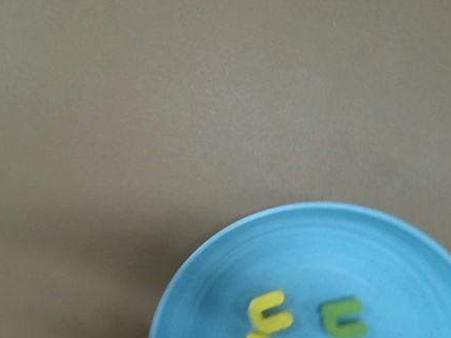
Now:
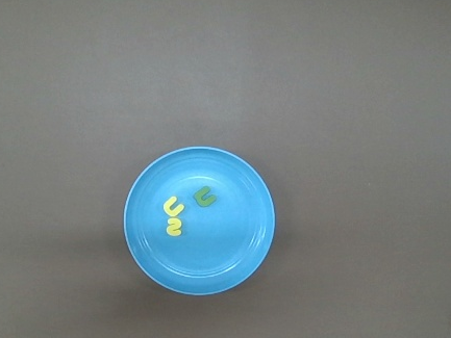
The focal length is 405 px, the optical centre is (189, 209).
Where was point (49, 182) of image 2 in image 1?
[48, 170]
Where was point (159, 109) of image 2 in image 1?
[317, 106]
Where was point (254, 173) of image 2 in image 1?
out of view
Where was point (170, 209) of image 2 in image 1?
[261, 315]
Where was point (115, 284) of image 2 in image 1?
out of view
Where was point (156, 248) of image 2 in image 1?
out of view
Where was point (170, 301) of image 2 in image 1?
out of view
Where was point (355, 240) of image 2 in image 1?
out of view
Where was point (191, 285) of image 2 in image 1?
out of view
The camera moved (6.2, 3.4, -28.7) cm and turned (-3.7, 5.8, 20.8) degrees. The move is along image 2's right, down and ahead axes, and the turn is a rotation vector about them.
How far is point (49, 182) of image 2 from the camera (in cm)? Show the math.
Match in image 1: (48, 170)
Lens distortion: small
Without the rotation = (48, 170) rotated by (3.7, -5.8, -20.8) degrees = (-9, 205)
Shift in x = -9 − 49 = -58 px
Pixels from centre = -9 − 189 = -198 px
Depth = (focal length × move right − pixels from centre × move ahead) ÷ shift = (405 × 6.2 − (-198) × (-28.7)) ÷ (-58) = (2511 − 5682.6) ÷ (-58) = -3171.6 ÷ (-58) = 54.7 cm
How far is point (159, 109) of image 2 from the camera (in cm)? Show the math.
Match in image 1: (317, 106)
Lens distortion: small
Without the rotation = (317, 106) rotated by (3.7, -5.8, -20.8) degrees = (227, 49)
Shift in x = 227 − 159 = 68 px
Pixels from centre = 227 − 189 = 38 px
Depth = (focal length × move right − pixels from centre × move ahead) ÷ shift = (405 × 6.2 − 38 × (-28.7)) ÷ 68 = (2511 − (-1090.6)) ÷ 68 = 3601.6 ÷ 68 = 53.0 cm
